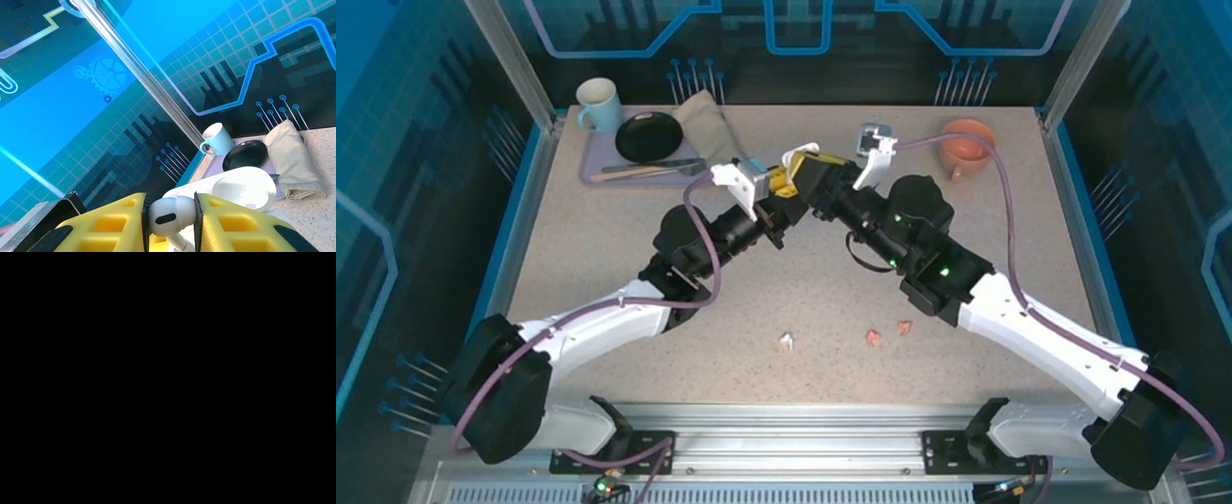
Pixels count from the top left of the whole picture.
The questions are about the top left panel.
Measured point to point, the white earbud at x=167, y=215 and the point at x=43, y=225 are 7 cm apart.
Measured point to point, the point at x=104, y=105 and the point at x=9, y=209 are 40 cm apart.
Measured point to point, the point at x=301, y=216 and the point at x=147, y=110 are 60 cm apart.
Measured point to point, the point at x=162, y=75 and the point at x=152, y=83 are 6 cm apart.
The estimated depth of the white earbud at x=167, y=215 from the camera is 8 cm.
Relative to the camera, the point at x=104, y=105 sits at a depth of 73 cm.
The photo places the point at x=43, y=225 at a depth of 10 cm.
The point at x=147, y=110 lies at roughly 82 cm from the camera.
